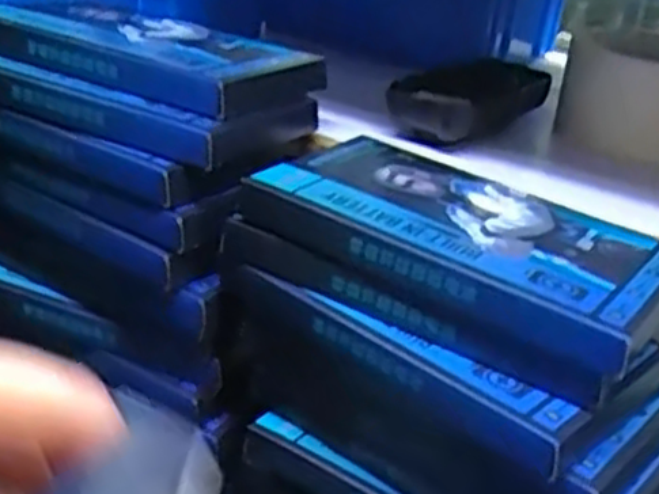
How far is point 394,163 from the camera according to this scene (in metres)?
0.419

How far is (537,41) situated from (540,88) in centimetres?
14.8

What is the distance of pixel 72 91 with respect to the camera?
16.60 inches

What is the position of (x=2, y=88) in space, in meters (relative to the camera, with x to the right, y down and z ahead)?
(-0.153, -0.074, 0.436)

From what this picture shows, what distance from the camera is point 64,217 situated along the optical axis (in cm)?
44.3

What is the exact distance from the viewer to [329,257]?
14.64 inches

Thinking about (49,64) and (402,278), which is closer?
(402,278)

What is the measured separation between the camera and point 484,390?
1.103 ft

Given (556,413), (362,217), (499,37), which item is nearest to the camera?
(556,413)

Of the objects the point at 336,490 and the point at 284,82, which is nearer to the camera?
the point at 336,490

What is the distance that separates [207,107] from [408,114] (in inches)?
4.63

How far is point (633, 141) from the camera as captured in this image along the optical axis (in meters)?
0.472

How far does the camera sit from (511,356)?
33.9 cm

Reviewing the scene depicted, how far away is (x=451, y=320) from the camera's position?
0.346 metres

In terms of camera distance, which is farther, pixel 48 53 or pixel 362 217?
pixel 48 53

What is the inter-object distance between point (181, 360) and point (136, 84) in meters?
0.128

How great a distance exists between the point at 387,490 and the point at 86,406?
0.231 metres

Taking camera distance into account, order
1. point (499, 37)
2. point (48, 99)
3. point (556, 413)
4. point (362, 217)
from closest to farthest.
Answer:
1. point (556, 413)
2. point (362, 217)
3. point (48, 99)
4. point (499, 37)

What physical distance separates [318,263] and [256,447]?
98mm

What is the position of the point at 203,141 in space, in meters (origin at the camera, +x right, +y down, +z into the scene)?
(-0.054, -0.045, 0.395)

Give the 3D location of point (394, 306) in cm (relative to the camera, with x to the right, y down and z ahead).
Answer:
(2.5, 2.3, 36.1)

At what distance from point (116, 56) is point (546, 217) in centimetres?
20.7

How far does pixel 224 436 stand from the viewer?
433 mm
